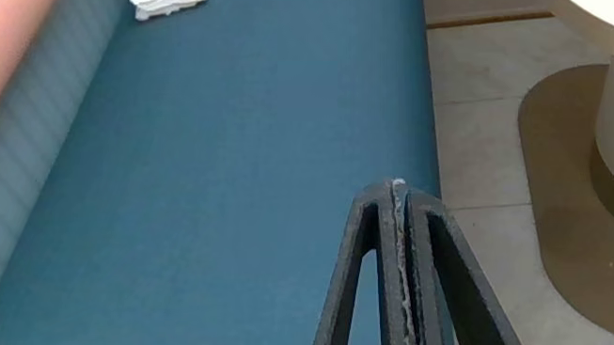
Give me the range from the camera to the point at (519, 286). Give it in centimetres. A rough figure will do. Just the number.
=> 101
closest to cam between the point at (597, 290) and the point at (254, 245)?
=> point at (254, 245)
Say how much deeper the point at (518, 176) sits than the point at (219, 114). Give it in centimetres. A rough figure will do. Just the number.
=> 31
